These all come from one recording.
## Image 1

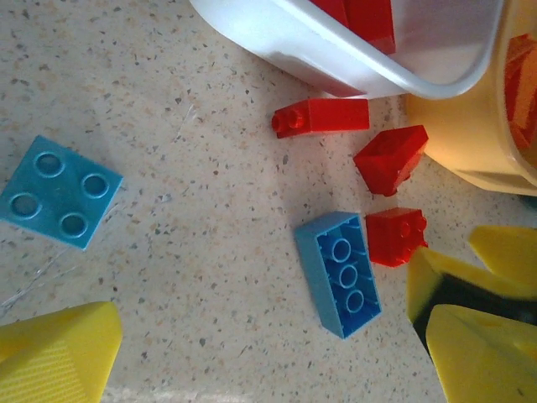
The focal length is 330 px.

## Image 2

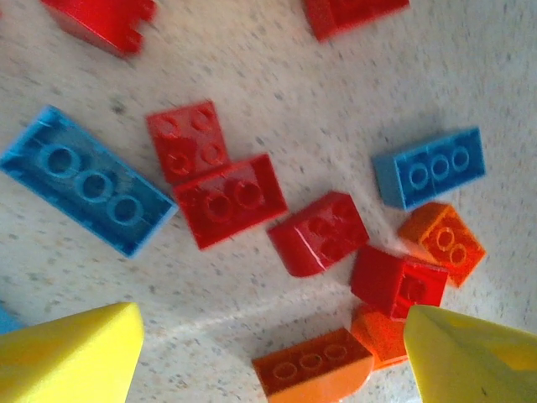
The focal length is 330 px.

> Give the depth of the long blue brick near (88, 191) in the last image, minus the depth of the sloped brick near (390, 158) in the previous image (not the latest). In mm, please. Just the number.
-45
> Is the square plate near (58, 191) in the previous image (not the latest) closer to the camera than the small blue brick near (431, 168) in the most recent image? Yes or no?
Yes.
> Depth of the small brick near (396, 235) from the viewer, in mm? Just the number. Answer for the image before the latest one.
199
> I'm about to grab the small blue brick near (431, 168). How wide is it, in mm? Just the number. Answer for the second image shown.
33
